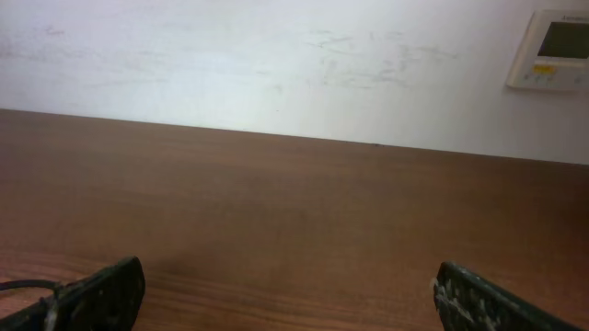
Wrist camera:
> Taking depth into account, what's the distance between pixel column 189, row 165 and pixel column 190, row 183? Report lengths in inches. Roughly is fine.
2 in.
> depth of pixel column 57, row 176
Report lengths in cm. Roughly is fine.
45 cm.
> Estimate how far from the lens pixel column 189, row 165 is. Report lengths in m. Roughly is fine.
0.50 m.
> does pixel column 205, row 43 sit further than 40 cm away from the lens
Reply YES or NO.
YES.
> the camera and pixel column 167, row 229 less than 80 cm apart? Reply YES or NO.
YES.
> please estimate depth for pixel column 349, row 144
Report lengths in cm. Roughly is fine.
61 cm.
